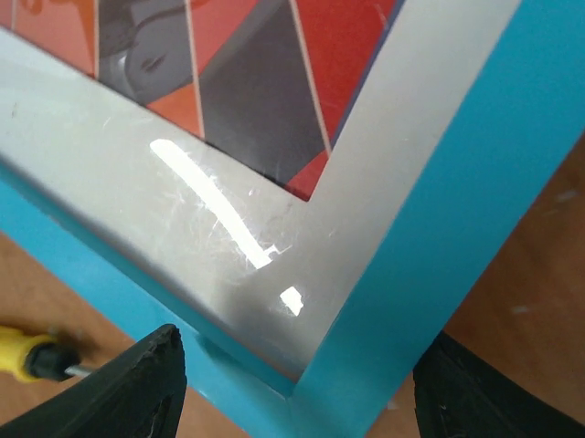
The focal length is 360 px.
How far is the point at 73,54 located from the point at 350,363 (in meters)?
0.15

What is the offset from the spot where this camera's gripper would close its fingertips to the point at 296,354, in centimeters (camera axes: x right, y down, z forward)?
(0.0, 1.2, 1.9)

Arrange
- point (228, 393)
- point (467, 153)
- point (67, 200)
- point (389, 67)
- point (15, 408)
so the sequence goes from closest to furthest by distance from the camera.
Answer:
point (467, 153), point (389, 67), point (228, 393), point (67, 200), point (15, 408)

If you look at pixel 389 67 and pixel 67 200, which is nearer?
pixel 389 67

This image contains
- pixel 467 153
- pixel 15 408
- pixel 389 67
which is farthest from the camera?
pixel 15 408

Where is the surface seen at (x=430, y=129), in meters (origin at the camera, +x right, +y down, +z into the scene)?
(0.036, -0.023, 0.092)

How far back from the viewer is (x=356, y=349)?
91mm

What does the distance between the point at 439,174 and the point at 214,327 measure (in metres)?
0.09

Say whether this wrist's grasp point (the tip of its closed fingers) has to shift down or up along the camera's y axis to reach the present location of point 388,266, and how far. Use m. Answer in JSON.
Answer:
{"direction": "up", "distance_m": 0.021}

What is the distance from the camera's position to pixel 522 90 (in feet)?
0.23

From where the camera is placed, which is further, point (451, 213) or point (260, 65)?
point (260, 65)

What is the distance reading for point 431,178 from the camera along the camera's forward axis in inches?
3.11

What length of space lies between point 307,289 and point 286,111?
0.06 m

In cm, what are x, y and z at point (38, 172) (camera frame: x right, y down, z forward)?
(-11.1, -2.0, 15.5)

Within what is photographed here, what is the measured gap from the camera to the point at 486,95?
72 millimetres

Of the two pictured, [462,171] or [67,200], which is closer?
[462,171]

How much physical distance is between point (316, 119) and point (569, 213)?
6.7 cm

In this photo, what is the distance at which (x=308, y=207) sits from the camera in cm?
11.1

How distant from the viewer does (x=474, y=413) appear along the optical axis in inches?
2.44

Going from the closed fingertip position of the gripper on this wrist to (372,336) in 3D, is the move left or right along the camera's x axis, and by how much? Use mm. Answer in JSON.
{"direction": "right", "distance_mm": 18}

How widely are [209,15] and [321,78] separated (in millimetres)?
45

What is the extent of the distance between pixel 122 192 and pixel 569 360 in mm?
150

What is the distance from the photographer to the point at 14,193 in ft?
0.49

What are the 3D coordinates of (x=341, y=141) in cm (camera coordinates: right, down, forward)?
(1.4, -2.2, 10.4)

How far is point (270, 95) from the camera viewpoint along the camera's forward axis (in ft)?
0.37

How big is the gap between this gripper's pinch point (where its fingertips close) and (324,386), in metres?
0.02

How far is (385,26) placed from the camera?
0.305ft
